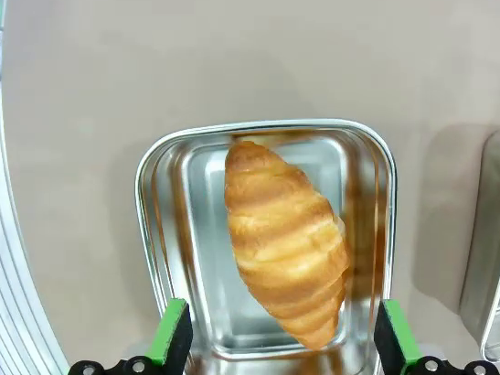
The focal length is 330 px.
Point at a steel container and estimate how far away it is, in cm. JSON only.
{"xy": [266, 125], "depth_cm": 14.7}
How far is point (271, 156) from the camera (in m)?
0.172
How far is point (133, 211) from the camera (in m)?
0.210
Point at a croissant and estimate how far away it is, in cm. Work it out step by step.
Position in the image: (285, 243)
Opposite edges: (233, 251), (345, 236)
Size in pixels = √((345 − 233)² + (251 − 236)²) = 113 px
Actual size ≈ 6.3 cm
Depth = focal length × actual size ÷ size in pixels = 330 × 6.3 ÷ 113 = 18.4 cm
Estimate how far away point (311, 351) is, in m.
0.238
